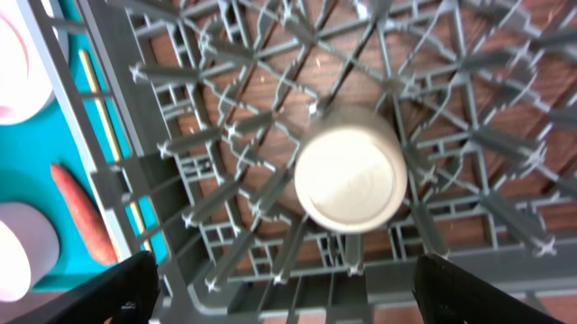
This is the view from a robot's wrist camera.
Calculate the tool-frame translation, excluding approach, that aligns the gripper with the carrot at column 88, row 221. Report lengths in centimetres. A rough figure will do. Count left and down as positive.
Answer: 22, 12
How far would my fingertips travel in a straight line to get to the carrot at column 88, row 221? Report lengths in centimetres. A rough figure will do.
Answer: 32
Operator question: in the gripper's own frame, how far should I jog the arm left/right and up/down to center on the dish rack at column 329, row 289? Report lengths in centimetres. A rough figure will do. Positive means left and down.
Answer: -4, 14
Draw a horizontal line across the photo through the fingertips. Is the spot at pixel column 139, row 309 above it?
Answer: No.
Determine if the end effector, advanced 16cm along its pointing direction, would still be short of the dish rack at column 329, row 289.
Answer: No.
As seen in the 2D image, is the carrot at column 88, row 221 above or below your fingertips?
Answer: Above.
